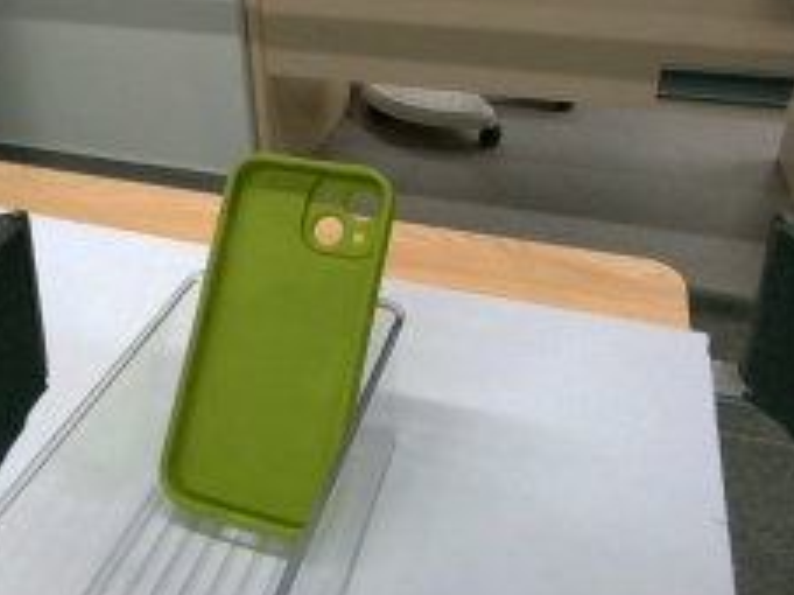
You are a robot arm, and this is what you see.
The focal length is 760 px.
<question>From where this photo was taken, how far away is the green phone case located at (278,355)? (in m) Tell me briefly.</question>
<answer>Approximately 0.319 m.</answer>
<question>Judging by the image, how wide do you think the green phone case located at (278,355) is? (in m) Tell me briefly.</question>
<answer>0.074 m</answer>
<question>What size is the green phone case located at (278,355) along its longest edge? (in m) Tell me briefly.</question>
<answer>Probably 0.151 m.</answer>
